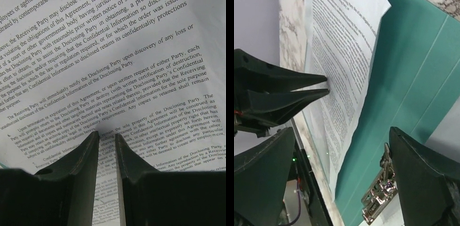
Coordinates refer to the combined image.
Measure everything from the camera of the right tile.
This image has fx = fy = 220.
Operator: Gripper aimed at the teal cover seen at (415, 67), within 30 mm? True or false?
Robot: false
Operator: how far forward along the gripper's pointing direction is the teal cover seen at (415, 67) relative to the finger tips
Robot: 31 mm
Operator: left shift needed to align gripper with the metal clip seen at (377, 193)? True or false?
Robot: false
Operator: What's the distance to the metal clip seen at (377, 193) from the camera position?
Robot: 179 mm
